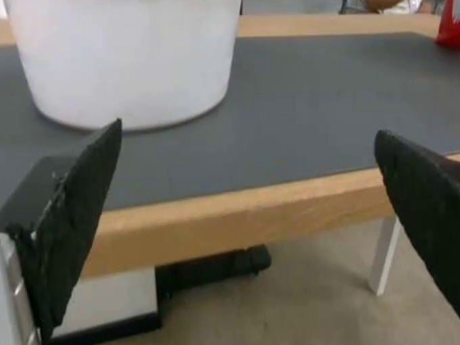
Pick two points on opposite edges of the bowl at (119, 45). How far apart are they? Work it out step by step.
True span ≈ 17.6 cm
Edges: (15, 42), (233, 50)
Apparent span = √((233 - 15)² + (50 - 42)²) = 218 px
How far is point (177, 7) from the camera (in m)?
0.23
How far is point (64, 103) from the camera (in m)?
0.25
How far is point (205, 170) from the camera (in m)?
0.23
